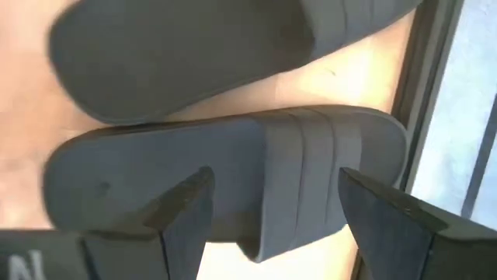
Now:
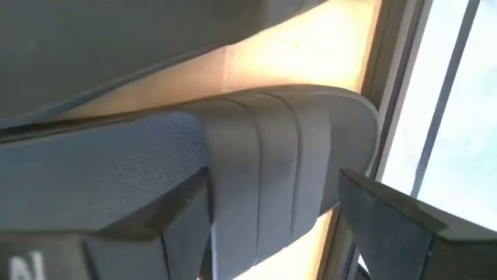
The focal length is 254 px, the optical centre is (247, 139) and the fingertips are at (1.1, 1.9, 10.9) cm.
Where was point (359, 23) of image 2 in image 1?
[388, 57]
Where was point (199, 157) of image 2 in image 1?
[259, 154]
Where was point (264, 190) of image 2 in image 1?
[304, 185]
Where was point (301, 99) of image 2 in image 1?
[338, 115]
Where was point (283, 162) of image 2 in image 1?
[321, 163]
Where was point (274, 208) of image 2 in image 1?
[314, 203]
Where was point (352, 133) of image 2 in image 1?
[382, 147]
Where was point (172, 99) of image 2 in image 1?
[237, 111]
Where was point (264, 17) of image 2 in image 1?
[309, 52]
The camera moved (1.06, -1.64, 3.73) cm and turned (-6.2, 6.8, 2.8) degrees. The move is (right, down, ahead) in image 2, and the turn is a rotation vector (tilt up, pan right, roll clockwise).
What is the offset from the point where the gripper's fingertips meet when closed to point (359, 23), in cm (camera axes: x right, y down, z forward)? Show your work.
Same point in image 1: (388, 57)
Lens distortion: small
With the camera's turn undone = (388, 57) rotated by (6.2, -6.8, -2.8) degrees = (351, 25)
Disparity in x = 351 - 359 = -8 px, too small to triangulate
Estimated depth: about 16.6 cm
Right of the camera = (x - centre x) * depth / focal length = (359 - 247) * 16.6 / 254 = 7.3 cm
Down from the camera = (y - centre y) * depth / focal length = (23 - 139) * 16.6 / 254 = -7.6 cm
From the fingertips = (right, down, depth) - fingertips = (7.3, -7.6, 16.6) - (1.1, 1.9, 10.9) = (6.2, -9.5, 5.7) cm
Would the fingertips close on that exact spot? no
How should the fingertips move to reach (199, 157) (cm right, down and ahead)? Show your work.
Same point in image 1: (259, 154)
Lens distortion: small
With the camera's turn undone = (259, 154) rotated by (6.2, -6.8, -2.8) degrees = (229, 127)
Disparity in x = 229 - 199 = 30 px
Pixels from centre = 229 - 247 = -18 px
Depth = (focal length * move right - pixels from centre * move ahead) / disparity = (254 * 1.06 - (-18) * 3.73) / 30 = (269.24 - (-67.14)) / 30 = 336.38 / 30 = 11.2 cm
Right of the camera = (x - centre x) * depth / focal length = (199 - 247) * 11.2 / 254 = -2.1 cm
Down from the camera = (y - centre y) * depth / focal length = (157 - 139) * 11.2 / 254 = 0.8 cm
From the fingertips = (right, down, depth) - fingertips = (-2.1, 0.8, 11.2) - (1.1, 1.9, 10.9) = (-3.2, -1.1, 0.3) cm
Would the fingertips close on that exact spot? maybe
